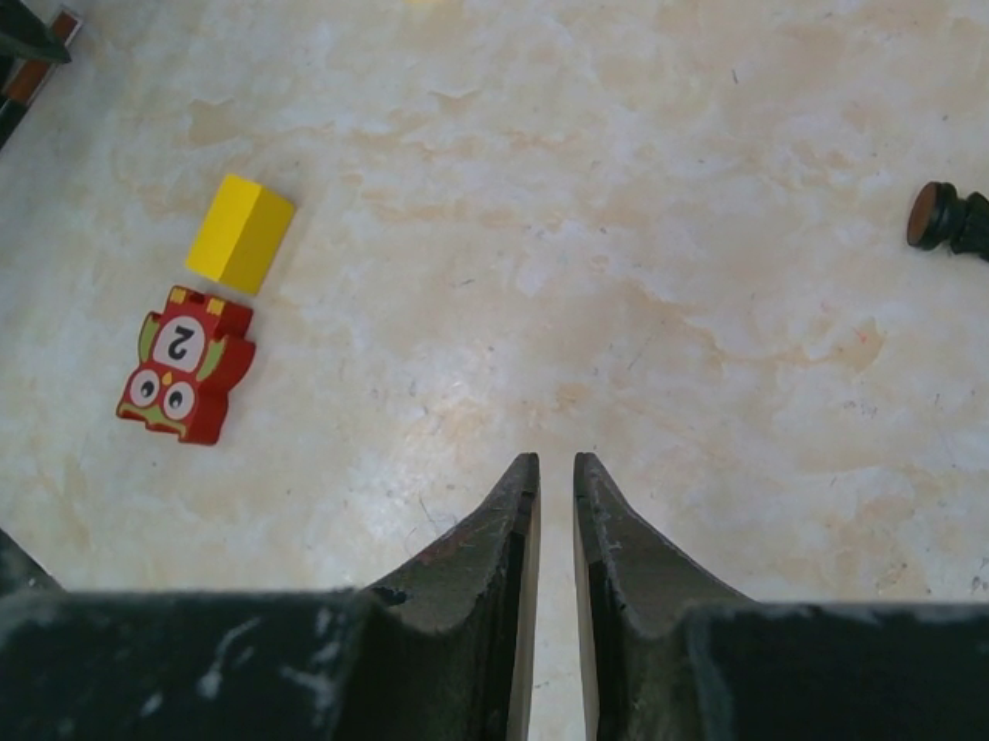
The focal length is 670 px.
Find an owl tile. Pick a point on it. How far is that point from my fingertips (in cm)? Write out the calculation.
Where the fingertips would meet: pixel (557, 467), depth: about 14.9 cm
Owl tile: pixel (186, 363), depth: about 31.2 cm
Forward = object depth - fingertip depth = 31.2 - 14.9 = 16.3 cm
Right of the fingertips: about -17.9 cm
Down from the fingertips: about -2.6 cm
Straight-line distance = sqrt(forward^2 + right^2 + down^2) = sqrt(16.3^2 + (-17.9)^2 + (-2.6)^2) = 24.3 cm
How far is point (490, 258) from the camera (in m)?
0.297
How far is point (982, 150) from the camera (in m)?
0.247
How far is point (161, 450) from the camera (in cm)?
33.0
